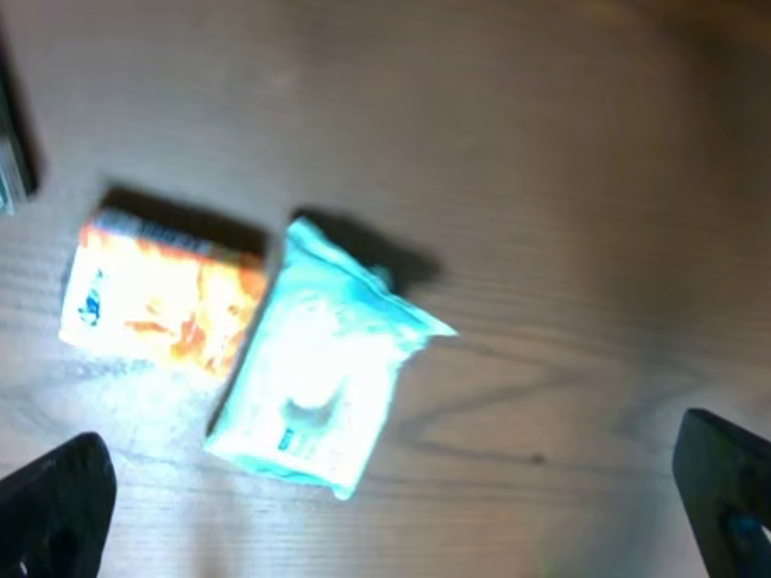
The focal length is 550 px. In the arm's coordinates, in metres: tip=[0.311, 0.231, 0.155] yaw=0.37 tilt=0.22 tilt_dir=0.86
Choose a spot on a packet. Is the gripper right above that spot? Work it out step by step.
Packet: at (301, 419)
Where the gripper would land: (315, 240)
Error right in the image ≈ -0.010 m
Error up in the image ≈ -0.088 m
Image right, in the arm's axes = (cos(yaw), sin(yaw)) = (cos(0.37), sin(0.37)) = (0.932, 0.362)
Image up, in the arm's axes = (-sin(yaw), cos(yaw)) = (-0.362, 0.932)
Move = error right * image right + error up * image up = -0.010 * (0.932, 0.362) + (-0.088) * (-0.362, 0.932) = (0.023, -0.086) m
Target = tip + move = (0.311, 0.231) + (0.023, -0.086) = (0.334, 0.145) m
Length of the move = sqrt(0.023^2 + (-0.086)^2) = 0.089 m
Lined up (within 0.02 m)? 0.089 >= 0.02, so no
